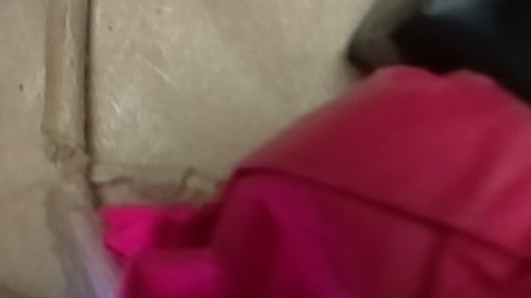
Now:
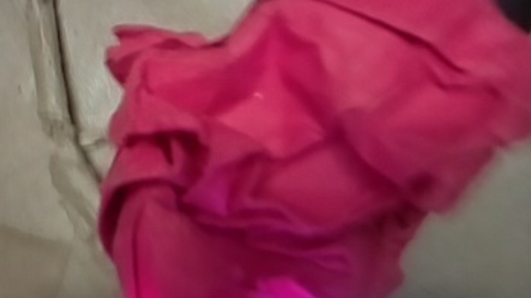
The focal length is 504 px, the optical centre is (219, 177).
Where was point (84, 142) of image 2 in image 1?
[97, 178]
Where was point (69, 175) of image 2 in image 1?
[70, 220]
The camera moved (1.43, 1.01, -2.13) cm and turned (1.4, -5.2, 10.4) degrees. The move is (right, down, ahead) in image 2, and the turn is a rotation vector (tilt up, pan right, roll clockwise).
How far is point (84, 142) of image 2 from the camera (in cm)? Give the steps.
Same point in image 1: (97, 178)
Lens distortion: small
Corrected for the turn = (97, 178) rotated by (-1.4, 5.2, -10.4) degrees = (147, 208)
Parallax in y = 208 - 142 = 66 px
Pixels from centre = 208 - 177 = 31 px
Depth = (focal length · move down - pixels from centre · move ahead) / parallax = (504 · 1.01 - 31 · (-2.13)) / 66 = (509.04 - (-66.03)) / 66 = 575.07 / 66 = 8.7 cm
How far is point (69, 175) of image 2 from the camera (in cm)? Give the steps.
Same point in image 1: (70, 220)
Lens distortion: small
Corrected for the turn = (70, 220) rotated by (-1.4, 5.2, -10.4) degrees = (129, 253)
Parallax in y = 253 - 175 = 78 px
Pixels from centre = 253 - 177 = 76 px
Depth = (focal length · move down - pixels from centre · move ahead) / parallax = (504 · 1.01 - 76 · (-2.13)) / 78 = (509.04 - (-161.88)) / 78 = 670.92 / 78 = 8.6 cm
